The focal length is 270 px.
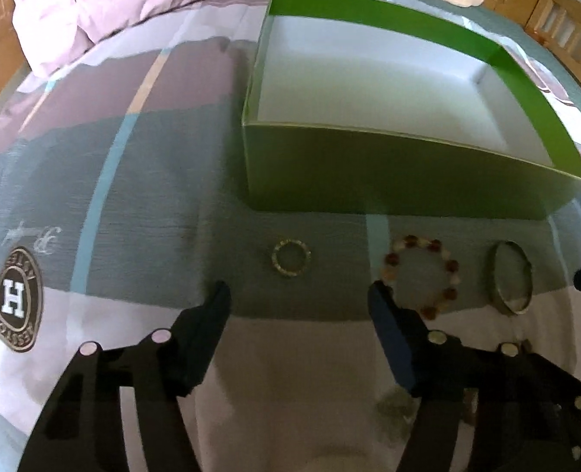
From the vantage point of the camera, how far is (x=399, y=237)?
6.05 inches

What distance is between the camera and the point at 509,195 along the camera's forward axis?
12.9cm

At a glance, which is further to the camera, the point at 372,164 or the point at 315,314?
the point at 315,314

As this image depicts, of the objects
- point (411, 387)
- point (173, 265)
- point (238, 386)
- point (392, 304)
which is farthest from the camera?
point (173, 265)

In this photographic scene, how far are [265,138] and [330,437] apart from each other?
0.15 meters

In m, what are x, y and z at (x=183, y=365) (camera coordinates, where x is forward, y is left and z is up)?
(0.071, 0.033, -0.041)

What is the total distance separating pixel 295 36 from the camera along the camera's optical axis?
211 millimetres

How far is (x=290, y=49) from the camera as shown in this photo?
0.22 metres

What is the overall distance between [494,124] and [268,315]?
0.30 metres

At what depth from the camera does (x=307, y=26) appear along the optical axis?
201 mm

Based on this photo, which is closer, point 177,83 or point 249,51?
point 177,83

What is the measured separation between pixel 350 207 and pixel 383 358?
0.288 feet

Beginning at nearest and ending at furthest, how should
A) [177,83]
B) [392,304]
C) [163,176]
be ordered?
[392,304]
[163,176]
[177,83]

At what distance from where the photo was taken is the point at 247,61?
0.21m

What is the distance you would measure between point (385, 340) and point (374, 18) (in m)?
0.28

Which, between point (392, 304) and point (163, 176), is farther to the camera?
point (163, 176)

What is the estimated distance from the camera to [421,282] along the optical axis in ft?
0.47

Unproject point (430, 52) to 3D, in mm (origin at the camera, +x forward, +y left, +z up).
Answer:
(211, -155, 201)

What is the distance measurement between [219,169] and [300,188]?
0.06 meters

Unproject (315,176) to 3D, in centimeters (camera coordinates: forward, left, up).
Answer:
(12.1, -1.1, 2.7)

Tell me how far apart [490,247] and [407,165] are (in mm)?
112

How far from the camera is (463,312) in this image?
137mm

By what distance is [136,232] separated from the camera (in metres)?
0.14
